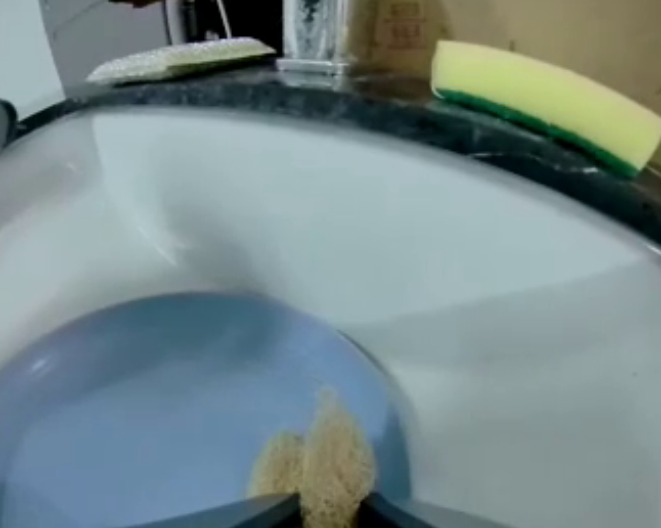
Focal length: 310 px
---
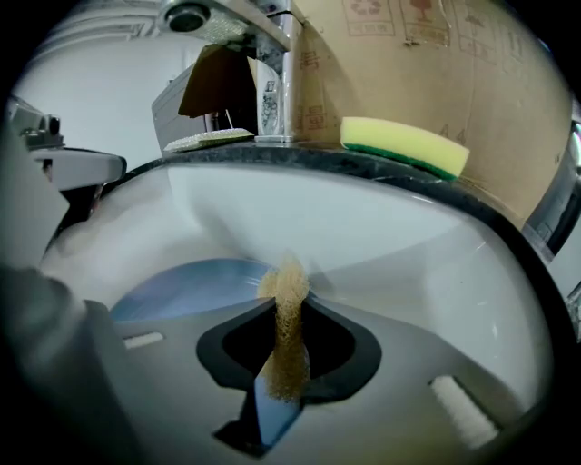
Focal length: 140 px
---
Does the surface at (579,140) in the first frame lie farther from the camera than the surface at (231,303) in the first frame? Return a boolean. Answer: False
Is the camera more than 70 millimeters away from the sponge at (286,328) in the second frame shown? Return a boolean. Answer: True
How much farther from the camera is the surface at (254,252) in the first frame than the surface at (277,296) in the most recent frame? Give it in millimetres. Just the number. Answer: 112
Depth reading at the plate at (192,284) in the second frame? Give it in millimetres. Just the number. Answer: 149
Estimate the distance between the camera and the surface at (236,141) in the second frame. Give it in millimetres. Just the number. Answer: 155
